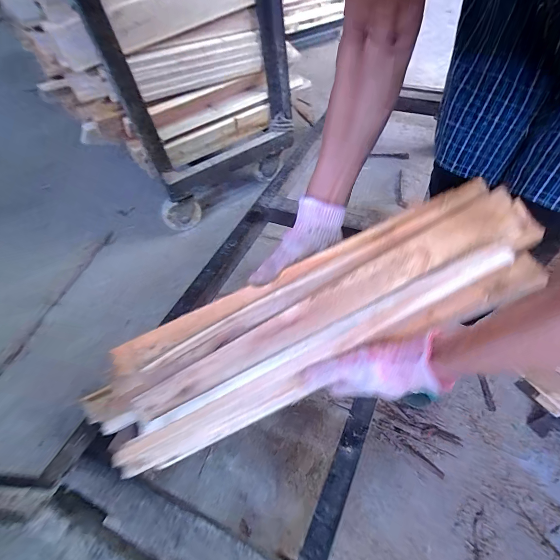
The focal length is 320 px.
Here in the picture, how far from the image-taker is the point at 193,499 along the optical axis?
0.630 meters

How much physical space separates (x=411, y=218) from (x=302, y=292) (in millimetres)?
161

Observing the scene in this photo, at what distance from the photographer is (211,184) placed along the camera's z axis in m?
1.154

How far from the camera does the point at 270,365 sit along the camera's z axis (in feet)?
1.215

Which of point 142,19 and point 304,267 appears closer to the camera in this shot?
point 304,267

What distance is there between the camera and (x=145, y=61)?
2.476 feet

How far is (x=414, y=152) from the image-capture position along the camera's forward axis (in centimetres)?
116.2

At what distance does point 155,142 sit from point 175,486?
780mm

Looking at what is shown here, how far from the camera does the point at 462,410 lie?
2.106ft

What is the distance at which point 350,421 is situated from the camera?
483mm

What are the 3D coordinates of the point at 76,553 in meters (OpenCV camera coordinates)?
(-0.265, 0.361, 0.439)

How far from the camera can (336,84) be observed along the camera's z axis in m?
0.372

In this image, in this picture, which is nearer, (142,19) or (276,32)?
(142,19)

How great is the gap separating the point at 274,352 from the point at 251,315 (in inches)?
2.57

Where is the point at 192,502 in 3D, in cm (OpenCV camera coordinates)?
(-16.5, 43.1, 62.6)

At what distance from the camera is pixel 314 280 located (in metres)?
0.399

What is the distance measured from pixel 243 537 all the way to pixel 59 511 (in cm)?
29.5

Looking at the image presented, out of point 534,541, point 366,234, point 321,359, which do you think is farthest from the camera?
point 534,541

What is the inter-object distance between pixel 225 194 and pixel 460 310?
0.954m

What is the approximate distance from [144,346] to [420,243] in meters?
0.387

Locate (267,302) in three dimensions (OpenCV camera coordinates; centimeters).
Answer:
(-1.3, 3.0, 41.6)

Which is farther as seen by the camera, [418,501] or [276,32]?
[276,32]

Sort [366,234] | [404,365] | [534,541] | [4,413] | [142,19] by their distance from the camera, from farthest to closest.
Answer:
[4,413]
[142,19]
[534,541]
[366,234]
[404,365]
